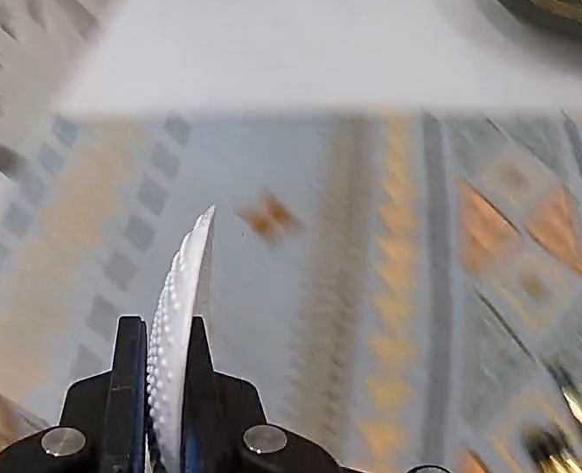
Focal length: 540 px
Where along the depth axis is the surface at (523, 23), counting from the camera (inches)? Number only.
20.0
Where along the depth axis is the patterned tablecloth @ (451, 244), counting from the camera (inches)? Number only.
14.7
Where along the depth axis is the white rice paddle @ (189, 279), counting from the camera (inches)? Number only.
4.6
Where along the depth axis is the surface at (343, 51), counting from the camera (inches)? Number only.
20.4
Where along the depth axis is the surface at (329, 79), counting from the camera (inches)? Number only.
19.5
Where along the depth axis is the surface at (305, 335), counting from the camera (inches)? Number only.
13.5
